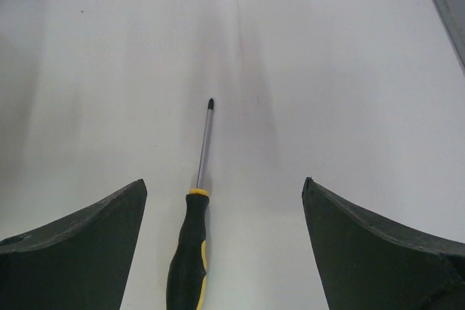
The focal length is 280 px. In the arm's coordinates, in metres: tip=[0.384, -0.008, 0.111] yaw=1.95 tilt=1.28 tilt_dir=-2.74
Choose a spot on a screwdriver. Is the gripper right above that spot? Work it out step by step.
Screwdriver: pixel (186, 277)
Where the gripper would land: (235, 217)
Offset right in the image ≈ -0.034 m
Offset up in the image ≈ -0.047 m
Image right, in the arm's axes = (cos(yaw), sin(yaw)) = (cos(1.95), sin(1.95)) = (-0.370, 0.929)
Image up, in the arm's axes = (-sin(yaw), cos(yaw)) = (-0.929, -0.370)
Move = offset right * image right + offset up * image up = -0.034 * (-0.370, 0.929) + (-0.047) * (-0.929, -0.370) = (0.056, -0.014) m
New position = tip + move = (0.384, -0.008) + (0.056, -0.014) = (0.440, -0.022) m
Length of the move = sqrt(0.056^2 + (-0.014)^2) = 0.058 m
Lined up (within 0.02 m)? 0.058 >= 0.02, so no
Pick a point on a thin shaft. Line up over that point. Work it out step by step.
Thin shaft: pixel (211, 103)
Where the gripper would land: (235, 217)
Offset right in the image ≈ -0.021 m
Offset up in the image ≈ 0.115 m
Image right, in the arm's axes = (cos(yaw), sin(yaw)) = (cos(1.95), sin(1.95)) = (-0.370, 0.929)
Image up, in the arm's axes = (-sin(yaw), cos(yaw)) = (-0.929, -0.370)
Move = offset right * image right + offset up * image up = -0.021 * (-0.370, 0.929) + 0.115 * (-0.929, -0.370) = (-0.099, -0.062) m
New position = tip + move = (0.384, -0.008) + (-0.099, -0.062) = (0.285, -0.070) m
Length of the move = sqrt((-0.099)^2 + (-0.062)^2) = 0.117 m
Lined up to begin with (within 0.02 m)? 0.117 >= 0.02, so no
